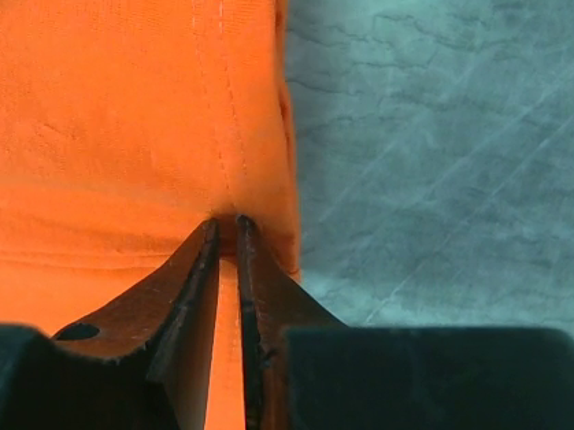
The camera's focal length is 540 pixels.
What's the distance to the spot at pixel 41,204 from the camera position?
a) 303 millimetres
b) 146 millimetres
b
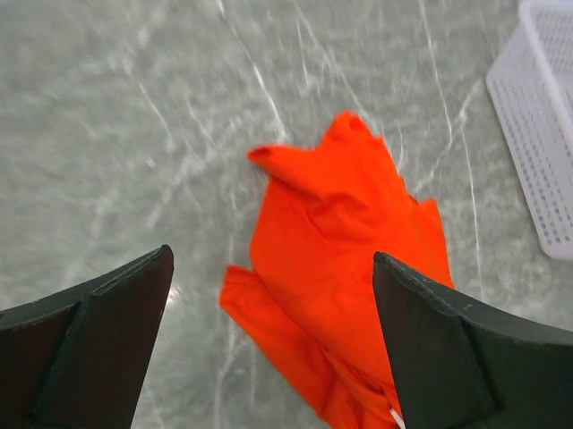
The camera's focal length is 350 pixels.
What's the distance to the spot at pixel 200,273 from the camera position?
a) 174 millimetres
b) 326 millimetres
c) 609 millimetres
b
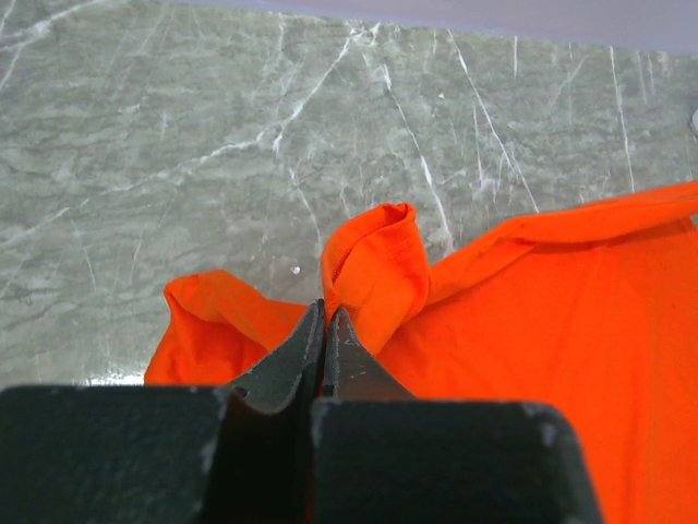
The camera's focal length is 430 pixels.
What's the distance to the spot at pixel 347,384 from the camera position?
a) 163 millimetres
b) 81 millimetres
b
